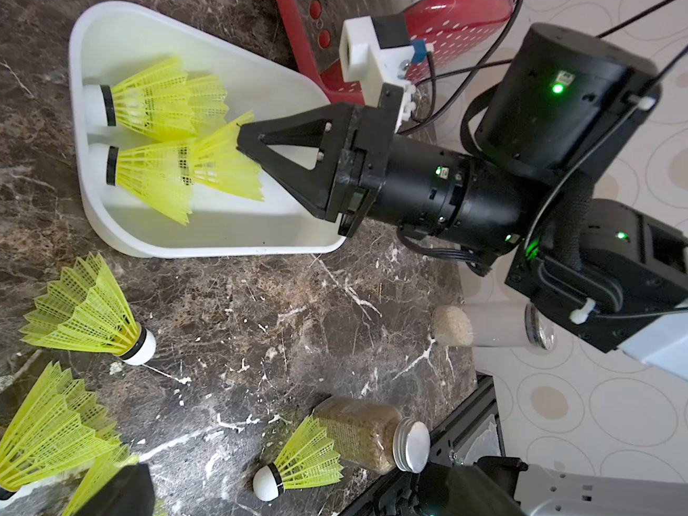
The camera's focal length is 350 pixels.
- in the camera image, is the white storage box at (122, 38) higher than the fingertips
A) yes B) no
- A)
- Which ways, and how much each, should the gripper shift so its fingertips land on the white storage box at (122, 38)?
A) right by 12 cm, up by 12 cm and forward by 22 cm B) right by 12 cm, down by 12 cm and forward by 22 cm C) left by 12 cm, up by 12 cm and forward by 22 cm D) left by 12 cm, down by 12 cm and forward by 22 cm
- C)
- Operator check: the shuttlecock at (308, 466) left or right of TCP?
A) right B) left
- A)
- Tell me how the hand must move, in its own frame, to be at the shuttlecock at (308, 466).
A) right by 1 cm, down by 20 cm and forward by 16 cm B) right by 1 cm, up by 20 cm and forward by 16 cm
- A)
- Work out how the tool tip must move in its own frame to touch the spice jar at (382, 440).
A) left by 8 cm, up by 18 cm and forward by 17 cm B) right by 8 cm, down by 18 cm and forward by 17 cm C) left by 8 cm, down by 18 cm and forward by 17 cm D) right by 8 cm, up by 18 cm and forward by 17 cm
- B)
